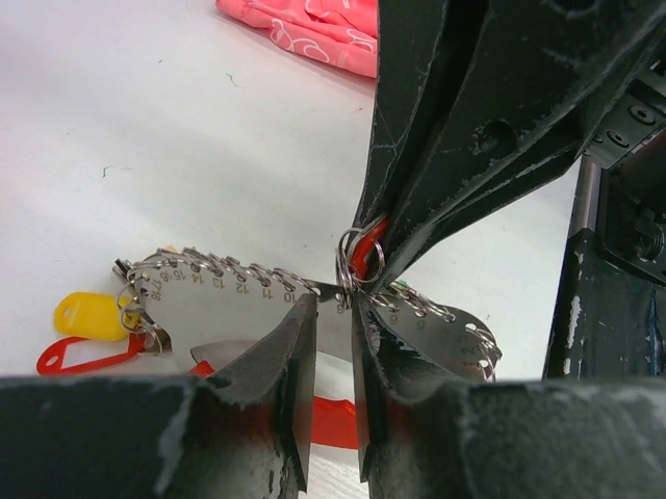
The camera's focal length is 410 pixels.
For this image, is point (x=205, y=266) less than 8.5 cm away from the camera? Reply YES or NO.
NO.

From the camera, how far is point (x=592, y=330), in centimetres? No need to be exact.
28 cm.

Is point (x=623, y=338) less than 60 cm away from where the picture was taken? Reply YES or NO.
YES.

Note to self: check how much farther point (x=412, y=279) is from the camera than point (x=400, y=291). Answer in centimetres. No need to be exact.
12 cm.

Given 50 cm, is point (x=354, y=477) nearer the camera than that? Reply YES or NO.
YES.

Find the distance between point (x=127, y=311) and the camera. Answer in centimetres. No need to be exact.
19 cm.

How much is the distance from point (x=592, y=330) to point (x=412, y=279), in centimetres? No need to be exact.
13 cm.

